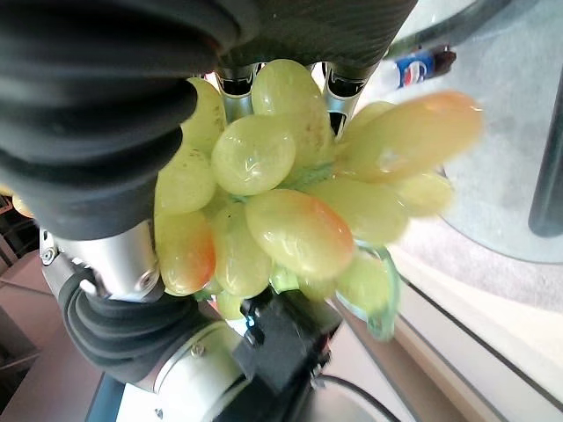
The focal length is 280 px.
What's farther from the viewpoint: the surface at 488,198 or the surface at 383,300?
A. the surface at 383,300 B. the surface at 488,198
B. the surface at 488,198
What's farther from the viewpoint: the surface at 34,171 or the surface at 383,216?
A. the surface at 34,171 B. the surface at 383,216
B. the surface at 383,216
Checking: how far is the surface at 375,152 from my camera right now?
A. 2 centimeters B. 4 centimeters C. 9 centimeters D. 1 centimeter
C. 9 centimeters
Estimate the distance from the camera to the surface at 406,113.
A. 5 centimeters B. 8 centimeters C. 19 centimeters D. 12 centimeters
B. 8 centimeters
How far is the surface at 256,101 from where the picture was taken?
A. 10 centimeters B. 17 centimeters C. 30 centimeters D. 53 centimeters
A. 10 centimeters
distance from the surface at 488,198 to the surface at 375,152?
A. 145 centimeters B. 73 centimeters C. 290 centimeters D. 37 centimeters
B. 73 centimeters
How far is the surface at 406,113 located from the surface at 256,101?
A. 1 centimeter B. 2 centimeters C. 5 centimeters
C. 5 centimeters
